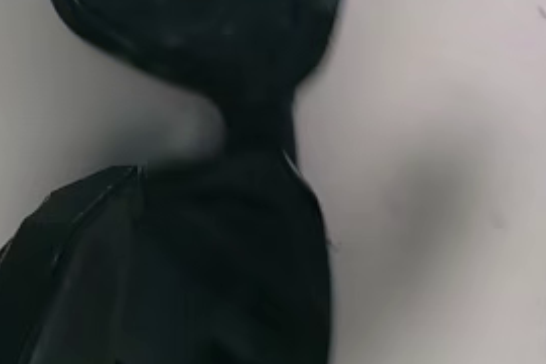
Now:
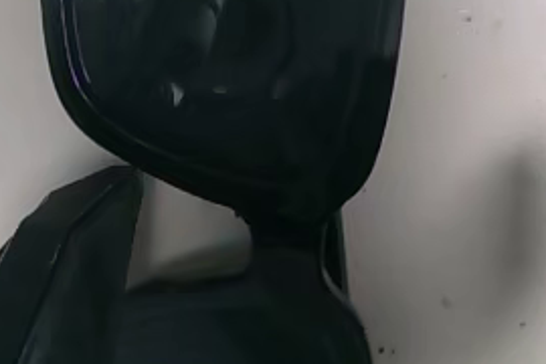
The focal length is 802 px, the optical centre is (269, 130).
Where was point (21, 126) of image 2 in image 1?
[10, 42]
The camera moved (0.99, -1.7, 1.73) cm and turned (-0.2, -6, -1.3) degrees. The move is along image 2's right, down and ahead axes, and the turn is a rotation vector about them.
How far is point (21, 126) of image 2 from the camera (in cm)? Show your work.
Same point in image 1: (10, 42)
Lens distortion: small
Corrected for the turn = (10, 42) rotated by (0.2, 6, 1.3) degrees = (102, 37)
Parallax in y = 37 - 126 = -89 px
Pixels from centre = 37 - 130 = -93 px
Depth = (focal length * move down - pixels from centre * move ahead) / parallax = (802 * (-1.7) - (-93) * 1.73) / (-89) = (-1363.4 - (-160.89)) / (-89) = -1202.51 / (-89) = 13.5 cm
